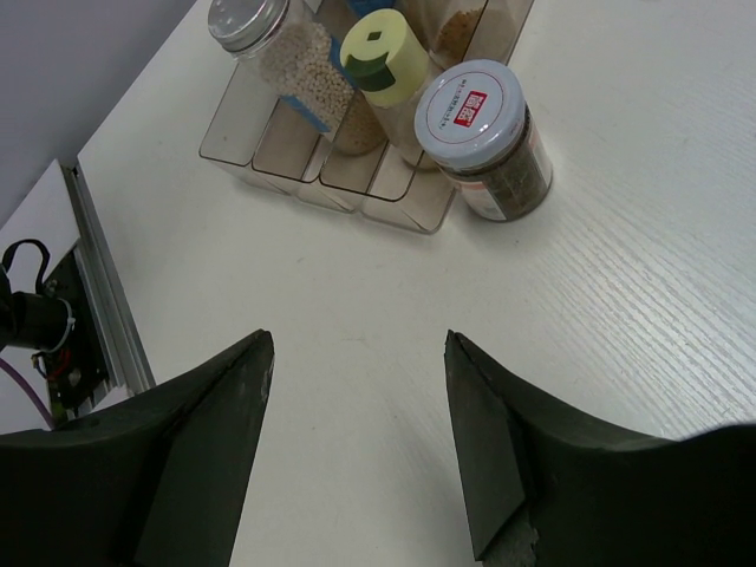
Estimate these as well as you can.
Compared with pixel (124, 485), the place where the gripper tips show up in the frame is higher.
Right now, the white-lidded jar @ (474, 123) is 15.4 cm from the gripper tips.
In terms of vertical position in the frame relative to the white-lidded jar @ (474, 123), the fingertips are further down.
